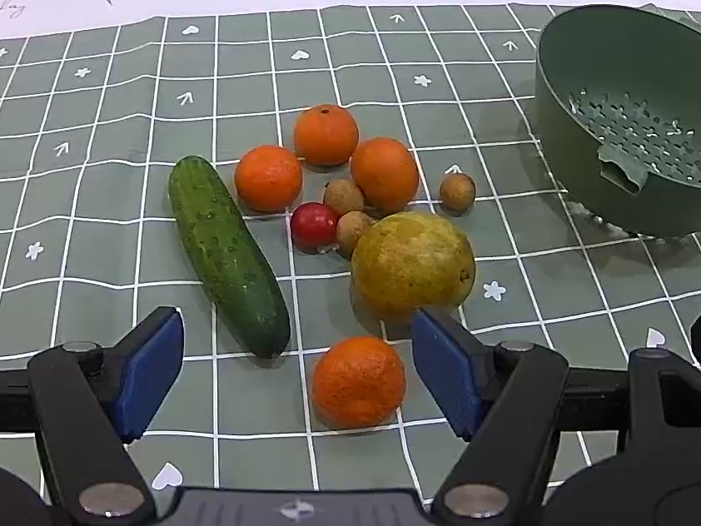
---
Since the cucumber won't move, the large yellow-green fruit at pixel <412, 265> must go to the left in the image to meet it.
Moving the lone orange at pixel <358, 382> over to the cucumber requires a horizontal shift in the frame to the left.
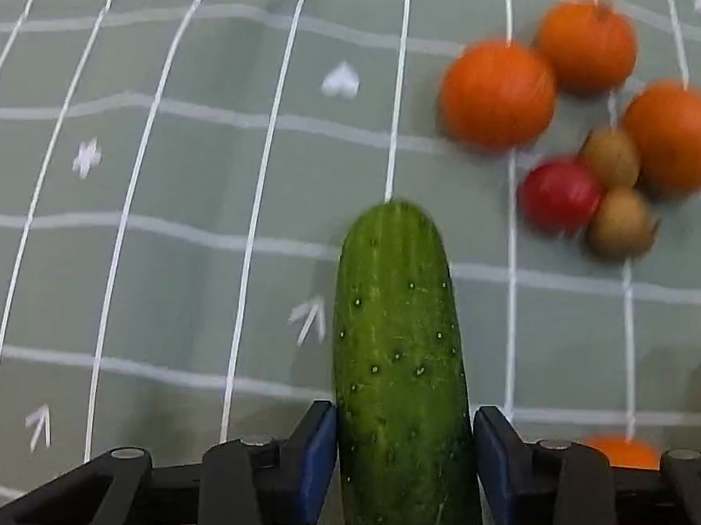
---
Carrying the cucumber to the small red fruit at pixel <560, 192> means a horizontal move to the right in the frame.
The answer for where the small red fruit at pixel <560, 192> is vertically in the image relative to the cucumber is up.
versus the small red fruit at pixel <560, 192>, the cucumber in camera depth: closer
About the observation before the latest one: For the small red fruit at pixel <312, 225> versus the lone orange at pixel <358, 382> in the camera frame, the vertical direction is up.
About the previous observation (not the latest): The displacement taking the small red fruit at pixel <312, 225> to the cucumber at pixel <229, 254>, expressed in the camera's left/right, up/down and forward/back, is 4.6 centimeters to the left, 1.3 centimeters down and 3.3 centimeters back.
